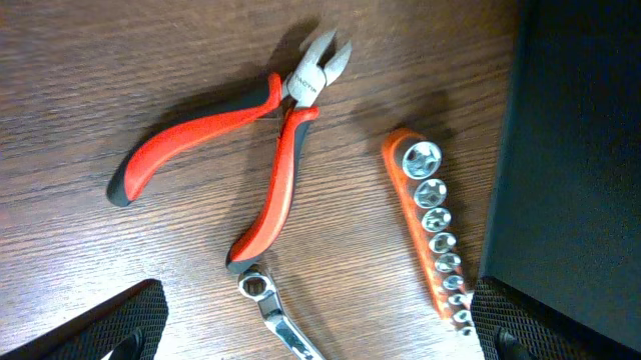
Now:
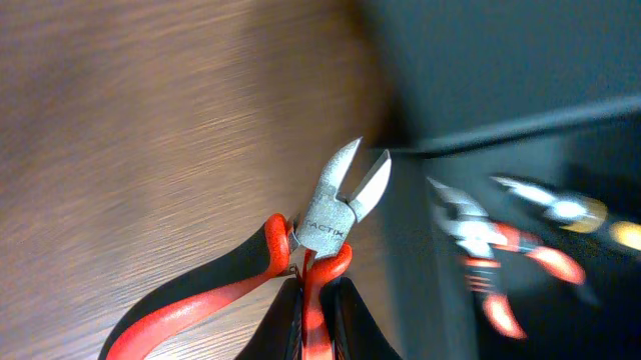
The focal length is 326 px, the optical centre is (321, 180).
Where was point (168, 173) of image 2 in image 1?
out of view
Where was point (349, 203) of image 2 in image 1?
moved
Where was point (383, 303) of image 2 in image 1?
[489, 181]
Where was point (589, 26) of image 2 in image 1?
out of view
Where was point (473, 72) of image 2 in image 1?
out of view
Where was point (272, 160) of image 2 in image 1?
out of view
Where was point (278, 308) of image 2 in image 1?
on the gripper
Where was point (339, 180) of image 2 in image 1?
moved
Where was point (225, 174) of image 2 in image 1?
out of view
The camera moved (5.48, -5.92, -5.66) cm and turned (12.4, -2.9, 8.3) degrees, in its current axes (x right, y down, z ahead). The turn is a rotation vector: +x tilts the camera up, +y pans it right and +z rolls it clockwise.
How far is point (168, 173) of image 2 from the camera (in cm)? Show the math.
Match in image 1: out of view, so can't triangulate
Depth by eye: about 18.6 cm
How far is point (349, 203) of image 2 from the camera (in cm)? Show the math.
Match in image 1: it moved, so can't triangulate
Depth by eye: about 7.7 cm
